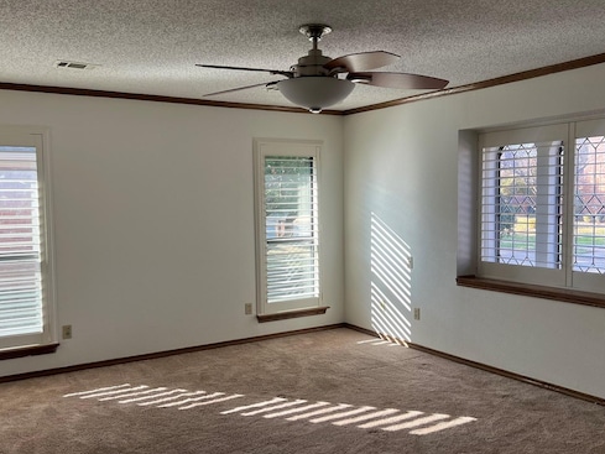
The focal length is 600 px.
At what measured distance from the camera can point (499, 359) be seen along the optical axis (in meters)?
4.71

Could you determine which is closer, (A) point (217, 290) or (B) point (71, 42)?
(B) point (71, 42)

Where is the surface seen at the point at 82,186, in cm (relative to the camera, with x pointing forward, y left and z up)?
(493, 181, 34)

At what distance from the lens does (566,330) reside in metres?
4.19

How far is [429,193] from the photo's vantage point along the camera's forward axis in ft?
17.4

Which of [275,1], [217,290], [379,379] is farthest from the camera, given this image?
[217,290]

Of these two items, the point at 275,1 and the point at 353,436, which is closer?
the point at 275,1

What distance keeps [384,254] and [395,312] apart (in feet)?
1.88

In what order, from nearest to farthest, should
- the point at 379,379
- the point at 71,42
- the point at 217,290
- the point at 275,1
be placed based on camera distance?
the point at 275,1 < the point at 71,42 < the point at 379,379 < the point at 217,290

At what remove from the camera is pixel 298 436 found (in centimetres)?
354

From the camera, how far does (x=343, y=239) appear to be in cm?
640

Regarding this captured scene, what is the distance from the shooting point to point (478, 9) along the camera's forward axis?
2937 mm

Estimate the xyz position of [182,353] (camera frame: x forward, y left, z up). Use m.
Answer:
(5.43, 1.09, -1.15)

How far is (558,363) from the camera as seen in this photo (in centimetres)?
425

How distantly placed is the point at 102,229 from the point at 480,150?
3.26 metres

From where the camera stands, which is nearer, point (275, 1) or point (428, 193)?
point (275, 1)

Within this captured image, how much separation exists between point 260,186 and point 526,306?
2.65 m

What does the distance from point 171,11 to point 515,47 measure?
82.5 inches

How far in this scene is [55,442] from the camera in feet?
11.5

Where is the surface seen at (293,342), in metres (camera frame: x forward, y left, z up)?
(5.76, 0.08, -1.11)

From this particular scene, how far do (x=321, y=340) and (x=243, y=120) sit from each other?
2.25 meters

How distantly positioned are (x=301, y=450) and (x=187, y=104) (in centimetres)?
329

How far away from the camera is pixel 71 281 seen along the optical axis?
16.1ft
